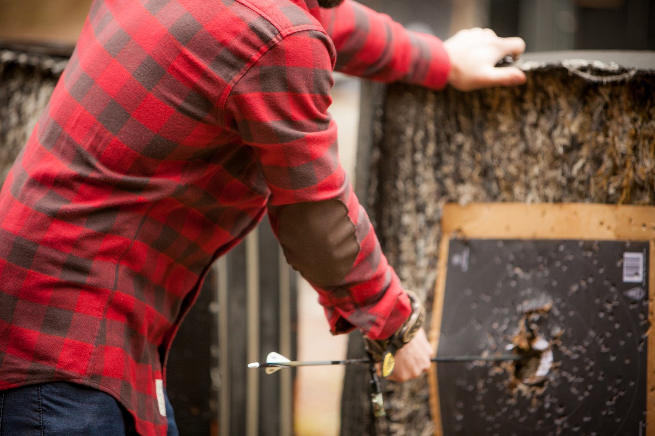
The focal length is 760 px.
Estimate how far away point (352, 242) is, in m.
1.204
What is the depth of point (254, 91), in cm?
107.6
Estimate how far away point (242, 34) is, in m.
1.061
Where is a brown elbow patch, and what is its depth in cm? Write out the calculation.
Position in the image: (318, 240)
Endpoints: (296, 203), (341, 279)
Apparent size = sqrt((341 - 296)**2 + (279 - 203)**2) = 88 px
Physical size ~ 13.9 cm
Depth = focal length * physical size / apparent size = 760 * 13.9 / 88 = 120.0 cm
